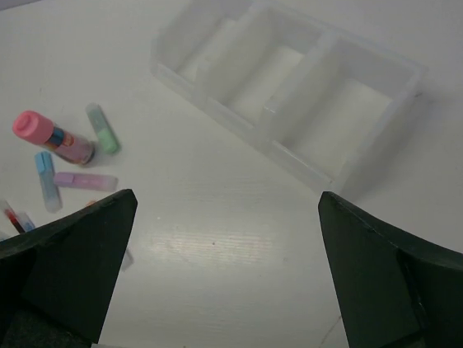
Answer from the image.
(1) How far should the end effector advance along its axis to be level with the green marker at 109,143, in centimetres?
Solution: roughly 28.4 centimeters
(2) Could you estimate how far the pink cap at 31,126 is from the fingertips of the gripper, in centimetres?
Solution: roughly 40.7 centimeters
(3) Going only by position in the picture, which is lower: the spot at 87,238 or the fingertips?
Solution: the spot at 87,238
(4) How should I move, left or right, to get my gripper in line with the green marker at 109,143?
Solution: left
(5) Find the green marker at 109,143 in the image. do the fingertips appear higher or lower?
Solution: lower
